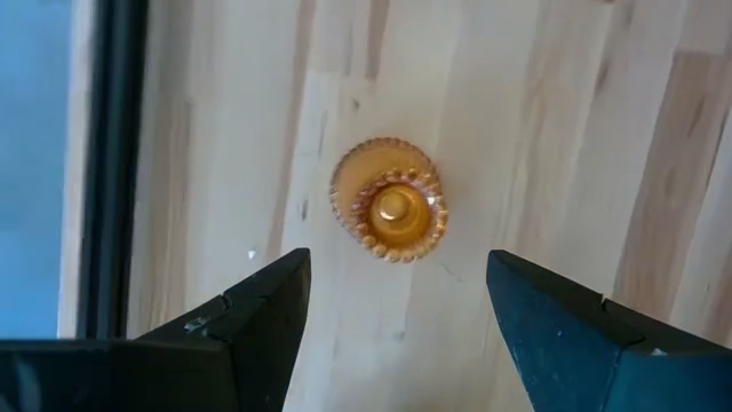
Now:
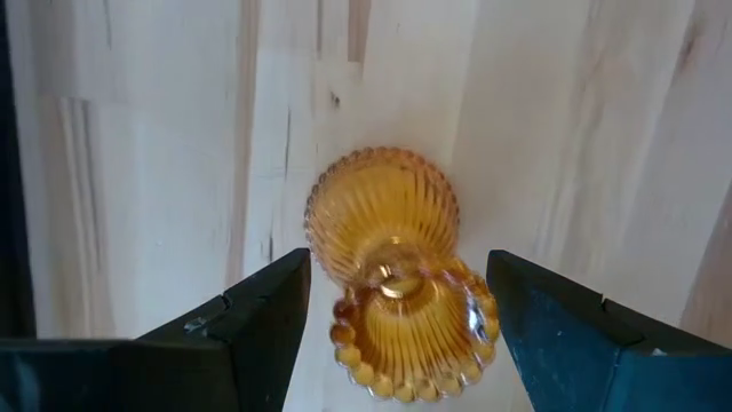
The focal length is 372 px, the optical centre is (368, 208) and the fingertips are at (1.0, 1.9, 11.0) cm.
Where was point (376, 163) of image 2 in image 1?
[383, 146]
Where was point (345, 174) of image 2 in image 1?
[361, 155]
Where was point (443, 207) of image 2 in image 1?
[428, 182]
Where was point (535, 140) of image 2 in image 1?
[496, 137]
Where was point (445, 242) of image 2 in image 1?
[431, 207]
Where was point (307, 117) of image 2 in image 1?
[335, 117]
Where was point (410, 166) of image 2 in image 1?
[406, 150]
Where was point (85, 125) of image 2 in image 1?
[186, 127]
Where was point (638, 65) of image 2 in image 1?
[568, 87]
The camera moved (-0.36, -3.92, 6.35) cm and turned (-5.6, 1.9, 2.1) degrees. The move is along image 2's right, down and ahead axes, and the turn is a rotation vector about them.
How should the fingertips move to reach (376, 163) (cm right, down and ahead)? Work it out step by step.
Match in image 1: (383, 146)
Lens distortion: small
With the camera's turn undone = (383, 146) rotated by (5.6, -1.9, -2.1) degrees = (368, 108)
Shift in y = 108 - 163 = -55 px
Pixels from centre = 108 - 208 = -100 px
Depth = (focal length * move down - pixels from centre * move ahead) / shift = (372 * (-3.92) - (-100) * 6.35) / (-55) = (-1458.24 - (-635)) / (-55) = -823.24 / (-55) = 15.0 cm
Right of the camera = (x - centre x) * depth / focal length = (376 - 368) * 15.0 / 372 = 0.3 cm
Down from the camera = (y - centre y) * depth / focal length = (163 - 208) * 15.0 / 372 = -1.8 cm
Offset = (right, down, depth) - fingertips = (0.3, -1.8, 15.0) - (1.0, 1.9, 11.0) = (-0.7, -3.7, 4.0) cm
Between the fingers? no
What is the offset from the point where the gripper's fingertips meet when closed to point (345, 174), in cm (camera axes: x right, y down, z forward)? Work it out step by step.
Match in image 1: (361, 155)
Lens distortion: small
With the camera's turn undone = (361, 155) rotated by (5.6, -1.9, -2.1) degrees = (346, 118)
Shift in y = 118 - 174 = -56 px
Pixels from centre = 118 - 208 = -90 px
Depth = (focal length * move down - pixels from centre * move ahead) / shift = (372 * (-3.92) - (-90) * 6.35) / (-56) = (-1458.24 - (-571.5)) / (-56) = -886.74 / (-56) = 15.8 cm
Right of the camera = (x - centre x) * depth / focal length = (345 - 368) * 15.8 / 372 = -1.0 cm
Down from the camera = (y - centre y) * depth / focal length = (174 - 208) * 15.8 / 372 = -1.4 cm
Offset = (right, down, depth) - fingertips = (-1.0, -1.4, 15.8) - (1.0, 1.9, 11.0) = (-2.0, -3.3, 4.8) cm
Between the fingers? no
